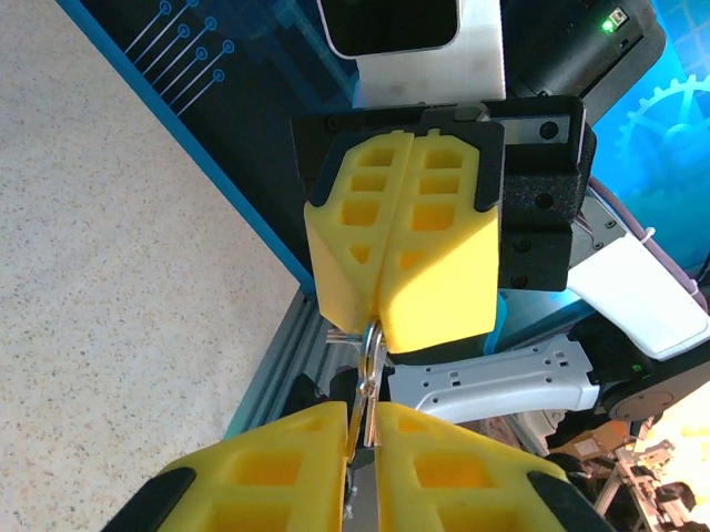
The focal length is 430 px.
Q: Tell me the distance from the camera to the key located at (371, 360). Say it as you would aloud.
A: nine centimetres
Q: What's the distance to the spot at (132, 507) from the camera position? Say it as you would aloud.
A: five centimetres
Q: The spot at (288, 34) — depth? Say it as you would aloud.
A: fifty-nine centimetres
